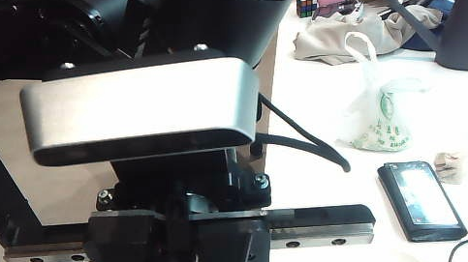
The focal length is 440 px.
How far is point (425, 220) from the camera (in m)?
0.669
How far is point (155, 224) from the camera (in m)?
0.192
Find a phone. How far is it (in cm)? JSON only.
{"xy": [427, 215], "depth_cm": 67.8}
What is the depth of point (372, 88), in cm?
84.0
